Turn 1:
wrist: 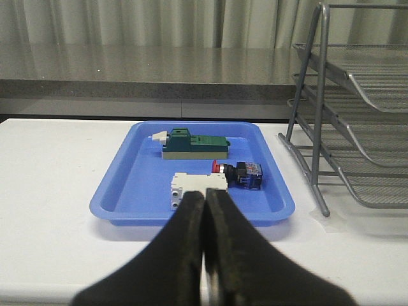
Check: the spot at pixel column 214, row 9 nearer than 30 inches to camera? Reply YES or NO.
NO
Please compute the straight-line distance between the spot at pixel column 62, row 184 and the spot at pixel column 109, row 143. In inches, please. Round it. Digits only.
6
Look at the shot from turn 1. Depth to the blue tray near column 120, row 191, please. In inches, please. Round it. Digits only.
18
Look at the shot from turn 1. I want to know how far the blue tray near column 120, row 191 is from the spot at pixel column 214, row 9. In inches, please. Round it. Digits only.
35
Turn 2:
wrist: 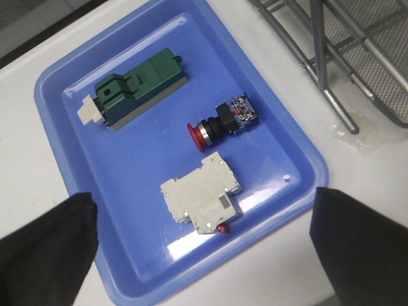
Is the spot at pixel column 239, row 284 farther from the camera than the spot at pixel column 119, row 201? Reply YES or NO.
NO
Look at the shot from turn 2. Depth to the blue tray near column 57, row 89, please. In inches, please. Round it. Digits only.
17
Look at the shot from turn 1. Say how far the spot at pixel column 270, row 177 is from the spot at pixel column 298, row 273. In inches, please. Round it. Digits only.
16
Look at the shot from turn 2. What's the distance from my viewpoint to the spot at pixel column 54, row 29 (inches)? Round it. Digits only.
18
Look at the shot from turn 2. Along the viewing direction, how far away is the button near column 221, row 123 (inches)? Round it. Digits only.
13
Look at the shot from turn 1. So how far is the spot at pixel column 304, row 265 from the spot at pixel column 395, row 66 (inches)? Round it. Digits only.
18
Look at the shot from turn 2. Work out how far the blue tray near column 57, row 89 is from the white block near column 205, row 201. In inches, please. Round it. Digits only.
10
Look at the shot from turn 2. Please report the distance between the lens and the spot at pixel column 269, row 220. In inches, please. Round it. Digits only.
12
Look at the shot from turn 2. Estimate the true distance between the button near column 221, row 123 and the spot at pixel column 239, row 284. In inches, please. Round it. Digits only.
7
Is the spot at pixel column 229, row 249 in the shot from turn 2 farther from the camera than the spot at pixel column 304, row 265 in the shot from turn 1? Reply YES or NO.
NO
